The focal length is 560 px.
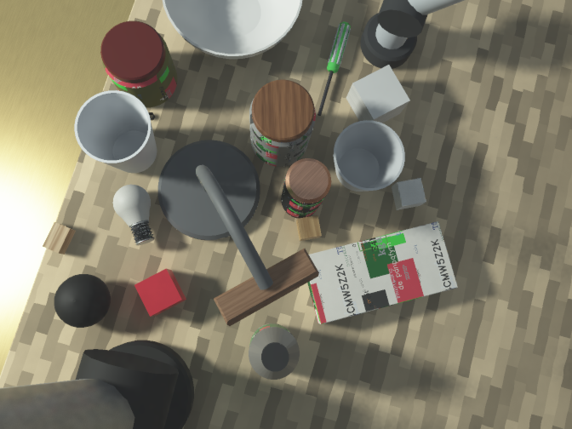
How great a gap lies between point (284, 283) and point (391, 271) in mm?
281

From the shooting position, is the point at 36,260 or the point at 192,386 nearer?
the point at 192,386

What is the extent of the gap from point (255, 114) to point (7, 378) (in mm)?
463

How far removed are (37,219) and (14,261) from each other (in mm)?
117

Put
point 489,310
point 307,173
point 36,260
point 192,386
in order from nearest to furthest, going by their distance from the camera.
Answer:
point 307,173, point 192,386, point 489,310, point 36,260

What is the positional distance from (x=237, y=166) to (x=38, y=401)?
1.297 feet

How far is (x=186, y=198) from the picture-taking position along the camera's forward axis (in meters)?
0.743

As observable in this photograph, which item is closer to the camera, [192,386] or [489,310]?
[192,386]

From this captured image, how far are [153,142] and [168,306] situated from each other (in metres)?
0.209

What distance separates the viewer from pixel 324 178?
63.7 cm

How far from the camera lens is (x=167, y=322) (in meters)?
0.736

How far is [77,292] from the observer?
0.672m

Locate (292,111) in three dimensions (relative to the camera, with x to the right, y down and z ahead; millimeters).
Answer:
(8, -121, 651)

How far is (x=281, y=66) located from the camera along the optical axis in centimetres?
79.4

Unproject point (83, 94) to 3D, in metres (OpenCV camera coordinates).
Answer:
(-0.527, -0.315, 1.459)

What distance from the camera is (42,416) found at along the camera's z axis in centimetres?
43.7

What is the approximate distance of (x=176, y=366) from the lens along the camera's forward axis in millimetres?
695

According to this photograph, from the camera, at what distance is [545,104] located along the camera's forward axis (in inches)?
31.72

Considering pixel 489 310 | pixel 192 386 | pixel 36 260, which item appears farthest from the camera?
pixel 36 260

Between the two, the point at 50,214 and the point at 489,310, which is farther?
the point at 50,214

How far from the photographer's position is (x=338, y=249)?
2.367ft

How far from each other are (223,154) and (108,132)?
15.3 centimetres

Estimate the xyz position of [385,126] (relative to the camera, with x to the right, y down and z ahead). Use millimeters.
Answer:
(126, -112, 707)
